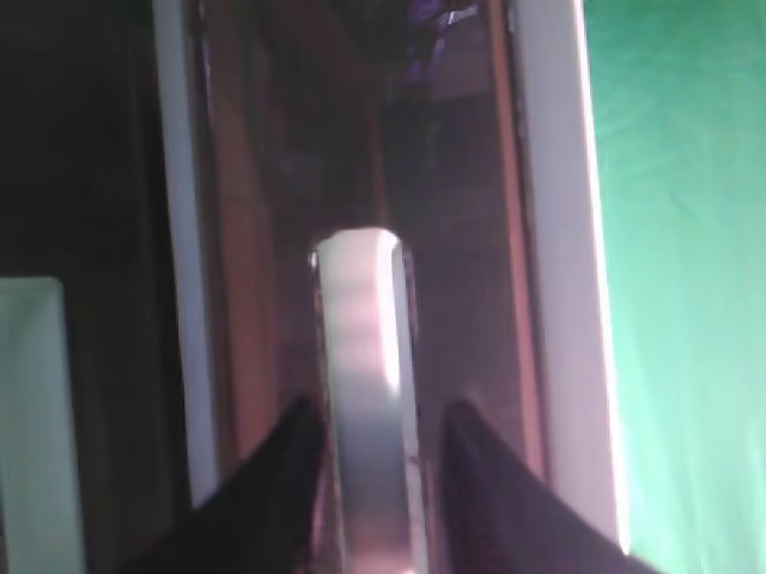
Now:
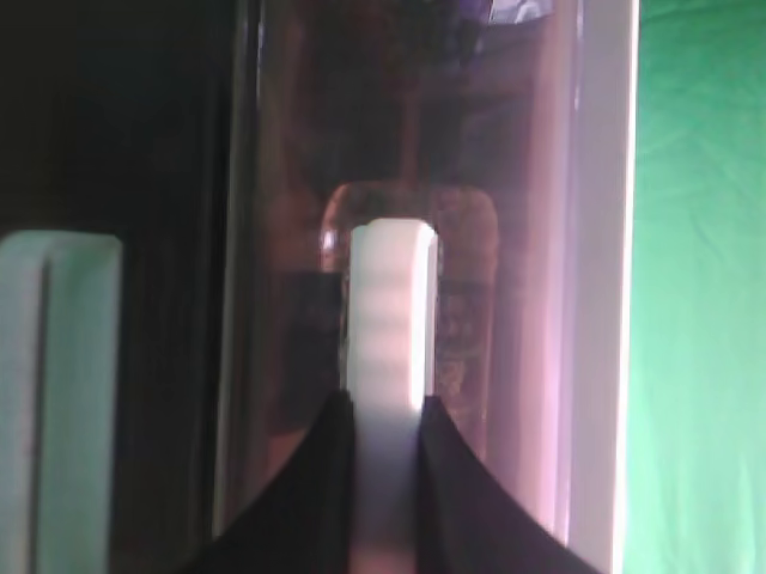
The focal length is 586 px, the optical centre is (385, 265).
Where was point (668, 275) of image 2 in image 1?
[646, 254]
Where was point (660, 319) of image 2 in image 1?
[642, 300]
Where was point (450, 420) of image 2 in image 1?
on the gripper
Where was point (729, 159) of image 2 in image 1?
[695, 128]
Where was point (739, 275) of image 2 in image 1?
[718, 246]
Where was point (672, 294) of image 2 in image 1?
[651, 273]
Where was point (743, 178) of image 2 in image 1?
[712, 146]
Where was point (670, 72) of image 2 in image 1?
[626, 45]
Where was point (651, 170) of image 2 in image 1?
[617, 147]
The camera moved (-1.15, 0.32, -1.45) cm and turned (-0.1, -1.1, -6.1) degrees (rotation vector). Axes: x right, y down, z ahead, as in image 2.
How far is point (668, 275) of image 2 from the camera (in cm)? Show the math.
Match in image 1: (646, 254)
Lens distortion: small
With the camera's turn undone = (646, 254) rotated by (0.1, 1.1, 6.1) degrees = (659, 282)
Disparity in x = 659 - 668 = -9 px, too small to triangulate
Depth ≈ 34.8 cm
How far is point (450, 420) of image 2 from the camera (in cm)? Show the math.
Match in image 1: it moves with the camera, so can't triangulate
Depth ≈ 10.4 cm
